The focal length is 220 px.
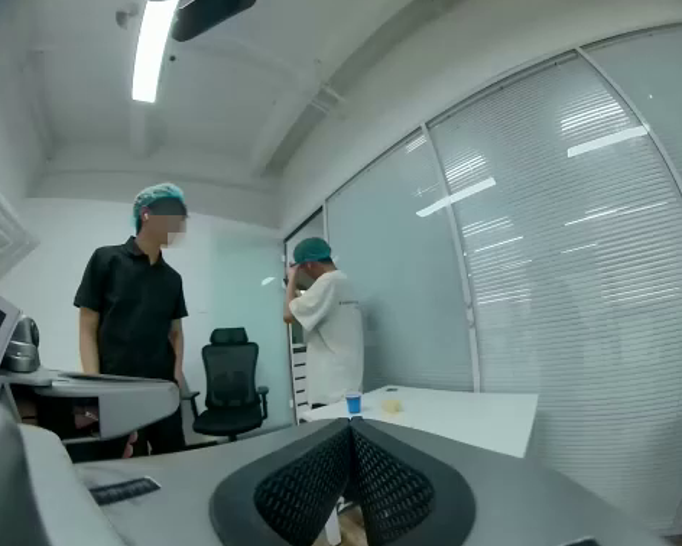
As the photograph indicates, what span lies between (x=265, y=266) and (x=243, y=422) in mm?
1676

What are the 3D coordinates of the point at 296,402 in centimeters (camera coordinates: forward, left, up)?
(218.8, 52.1, -145.3)

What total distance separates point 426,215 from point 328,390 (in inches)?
43.30

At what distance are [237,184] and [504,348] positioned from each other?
122.80 inches

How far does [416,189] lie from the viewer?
1.280 m

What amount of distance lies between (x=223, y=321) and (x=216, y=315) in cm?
9.0

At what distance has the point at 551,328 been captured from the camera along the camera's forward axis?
24.95 inches

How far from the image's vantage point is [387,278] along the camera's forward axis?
136.7cm

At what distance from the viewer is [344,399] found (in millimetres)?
974

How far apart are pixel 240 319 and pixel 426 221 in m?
1.925

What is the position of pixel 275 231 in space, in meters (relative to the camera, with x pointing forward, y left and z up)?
(2.712, 0.824, 0.526)

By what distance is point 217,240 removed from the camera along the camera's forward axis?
2216 millimetres

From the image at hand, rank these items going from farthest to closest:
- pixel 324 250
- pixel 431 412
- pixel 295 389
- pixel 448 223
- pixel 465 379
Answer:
1. pixel 295 389
2. pixel 324 250
3. pixel 448 223
4. pixel 465 379
5. pixel 431 412

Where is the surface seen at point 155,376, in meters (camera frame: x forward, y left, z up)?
(0.641, 0.725, -0.369)

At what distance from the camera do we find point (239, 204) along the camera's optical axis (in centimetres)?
255.5

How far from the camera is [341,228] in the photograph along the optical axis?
1.819 m

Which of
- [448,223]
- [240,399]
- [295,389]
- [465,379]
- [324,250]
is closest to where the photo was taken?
[465,379]

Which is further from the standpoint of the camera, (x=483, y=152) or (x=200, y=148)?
(x=200, y=148)

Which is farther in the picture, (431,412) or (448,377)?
(448,377)

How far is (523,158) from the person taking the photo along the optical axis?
79.9 centimetres

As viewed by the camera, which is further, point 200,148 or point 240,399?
point 200,148

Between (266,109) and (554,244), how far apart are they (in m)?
2.827

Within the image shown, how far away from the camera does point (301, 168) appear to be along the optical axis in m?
2.596
